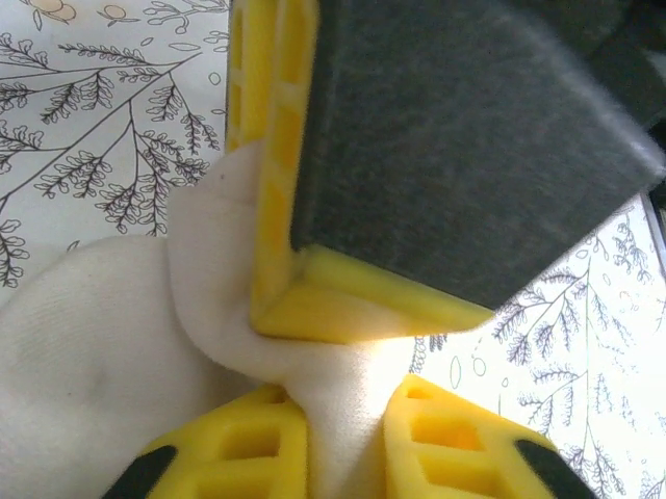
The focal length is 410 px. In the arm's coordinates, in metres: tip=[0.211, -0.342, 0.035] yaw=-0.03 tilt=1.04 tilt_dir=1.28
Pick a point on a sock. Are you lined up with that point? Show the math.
Sock: at (349, 448)
Where the gripper would land if it went straight down: (344, 398)
Offset right in the image ≈ -0.010 m
Offset up in the image ≈ -0.012 m
Image right, in the arm's axes = (cos(yaw), sin(yaw)) = (cos(-0.03), sin(-0.03)) = (1.000, -0.030)
Image up, in the arm's axes = (-sin(yaw), cos(yaw)) = (0.030, 1.000)
Move = offset right × image right + offset up × image up = -0.010 × (1.000, -0.030) + (-0.012) × (0.030, 1.000) = (-0.010, -0.012) m
Goal = tip + move = (0.211, -0.342) + (-0.010, -0.012) = (0.201, -0.354) m
Distance to move = √((-0.010)² + (-0.012)²) = 0.016 m
Lined up (within 0.02 m)? 0.016 < 0.02, so yes
